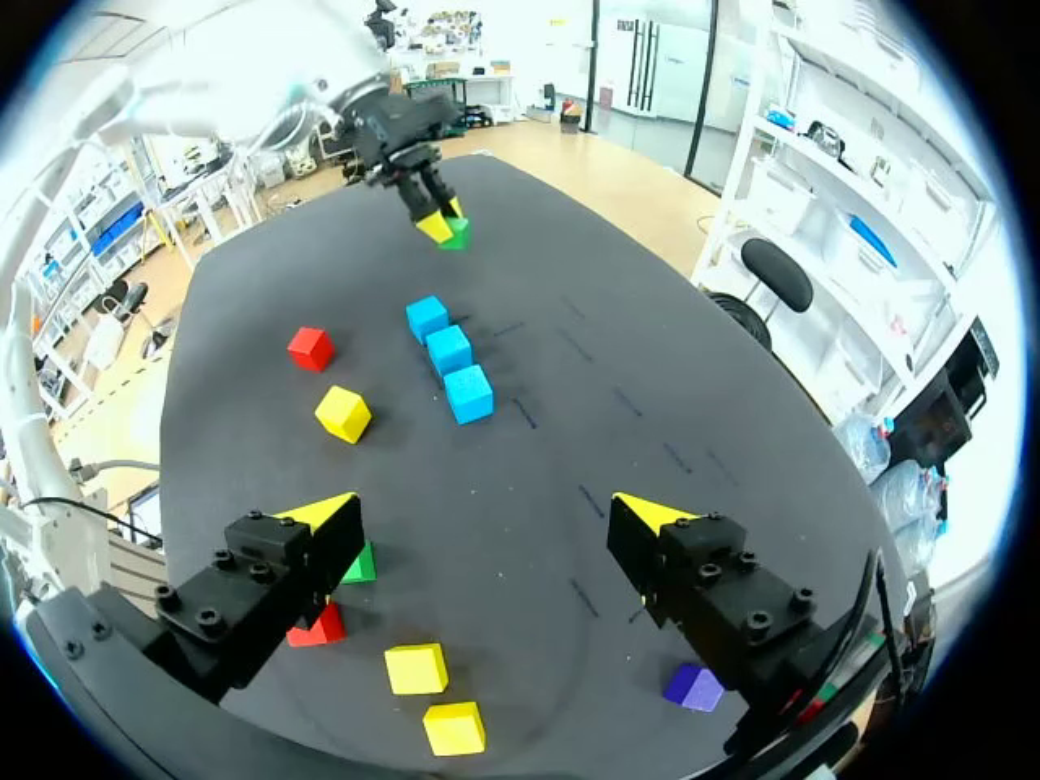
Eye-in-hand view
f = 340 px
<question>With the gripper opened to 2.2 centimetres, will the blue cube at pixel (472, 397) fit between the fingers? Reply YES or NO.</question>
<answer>NO</answer>
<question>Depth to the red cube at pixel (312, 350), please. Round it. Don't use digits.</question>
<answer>Twenty-nine centimetres</answer>
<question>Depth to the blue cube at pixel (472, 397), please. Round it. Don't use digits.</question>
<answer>Twenty-five centimetres</answer>
